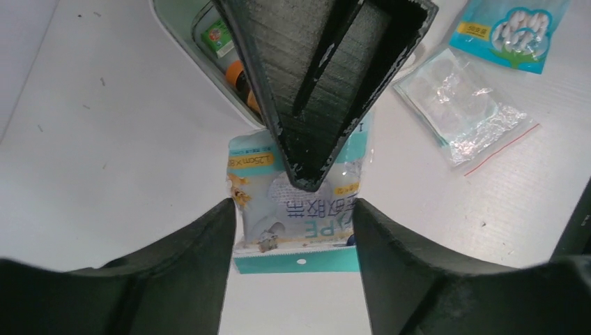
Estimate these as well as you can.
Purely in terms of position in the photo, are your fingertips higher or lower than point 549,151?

Lower.

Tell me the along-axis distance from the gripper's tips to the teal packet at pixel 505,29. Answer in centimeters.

About 22.4 cm.

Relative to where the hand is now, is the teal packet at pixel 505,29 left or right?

Right.

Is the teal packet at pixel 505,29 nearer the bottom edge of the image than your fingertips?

No.

